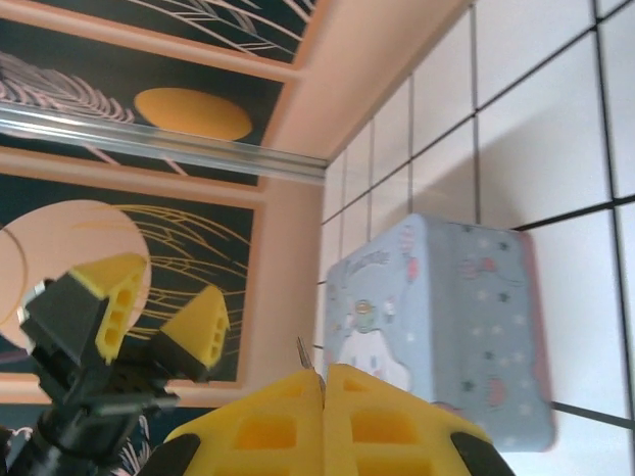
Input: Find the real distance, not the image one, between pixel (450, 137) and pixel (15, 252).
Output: about 66.5cm
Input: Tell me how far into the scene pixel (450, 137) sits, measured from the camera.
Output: about 33.9cm
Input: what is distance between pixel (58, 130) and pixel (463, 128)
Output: about 65.2cm
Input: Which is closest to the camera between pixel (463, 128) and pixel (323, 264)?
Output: pixel (463, 128)
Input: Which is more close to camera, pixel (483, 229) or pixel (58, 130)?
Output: pixel (483, 229)
